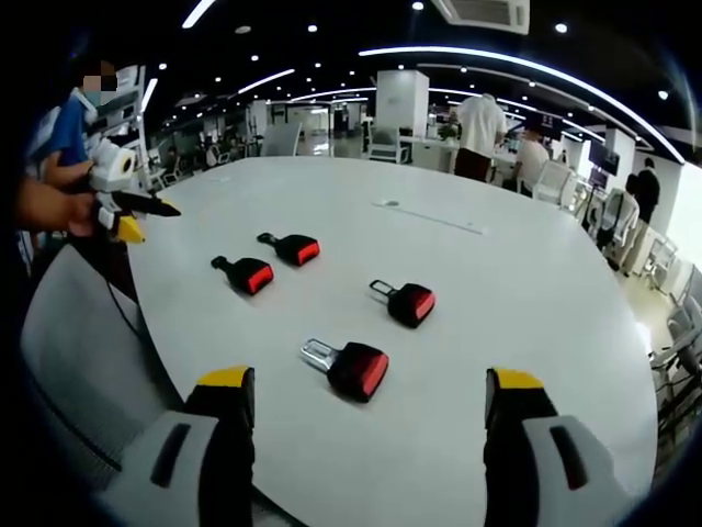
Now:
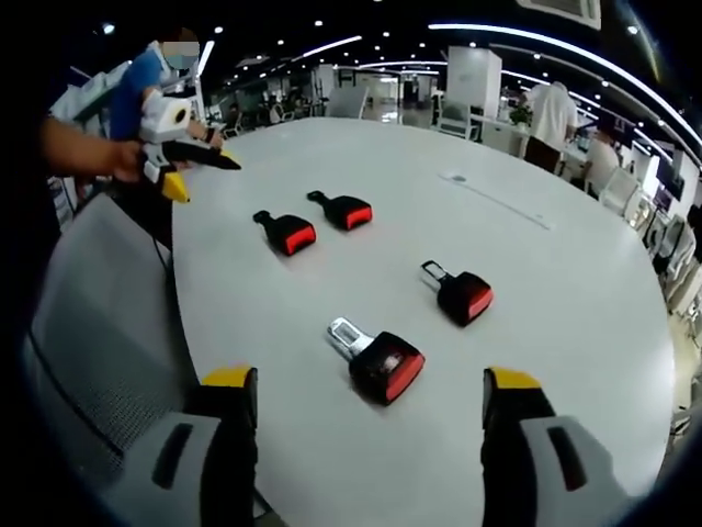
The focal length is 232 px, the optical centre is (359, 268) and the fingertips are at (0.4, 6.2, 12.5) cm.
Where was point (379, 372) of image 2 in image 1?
[354, 375]
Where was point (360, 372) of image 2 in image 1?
[337, 380]
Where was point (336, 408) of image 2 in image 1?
[323, 413]
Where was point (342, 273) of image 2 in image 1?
[302, 303]
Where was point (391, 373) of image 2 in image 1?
[364, 375]
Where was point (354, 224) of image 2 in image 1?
[305, 259]
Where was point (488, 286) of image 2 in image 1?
[429, 290]
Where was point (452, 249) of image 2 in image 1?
[394, 267]
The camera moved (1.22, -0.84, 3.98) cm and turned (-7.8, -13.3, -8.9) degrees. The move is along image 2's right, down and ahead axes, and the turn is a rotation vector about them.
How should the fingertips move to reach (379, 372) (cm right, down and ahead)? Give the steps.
Match in image 1: (354, 375)
Lens distortion: small
Without the rotation = (354, 375) rotated by (7.8, 13.3, 8.9) degrees = (394, 342)
Disparity in y = 342 - 372 = -30 px
Pixels from centre = 342 - 268 = 74 px
Depth = (focal length · move down - pixels from centre · move ahead) / disparity = (232 · (-0.84) - 74 · 3.98) / (-30) = (-194.88 - 294.52) / (-30) = -489.4 / (-30) = 16.3 cm
Right of the camera ≈ 1.5 cm
Down from the camera ≈ 7.9 cm
From the fingertips = (right, down, depth) - fingertips = (1.5, 7.9, 16.3) - (0.4, 6.2, 12.5) = (1.1, 1.7, 3.8) cm
Between the fingers? no
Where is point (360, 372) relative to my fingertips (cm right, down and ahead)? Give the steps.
Match in image 1: (337, 380)
Lens distortion: small
Without the rotation = (337, 380) rotated by (7.8, 13.3, 8.9) degrees = (377, 343)
Disparity in y = 343 - 372 = -29 px
Pixels from centre = 343 - 268 = 75 px
Depth = (focal length · move down - pixels from centre · move ahead) / disparity = (232 · (-0.84) - 75 · 3.98) / (-29) = (-194.88 - 298.5) / (-29) = -493.38 / (-29) = 17.0 cm
Right of the camera ≈ 0.0 cm
Down from the camera ≈ 8.2 cm
From the fingertips = (right, down, depth) - fingertips = (0.0, 8.2, 17.0) - (0.4, 6.2, 12.5) = (-0.4, 2.0, 4.5) cm
Between the fingers? no
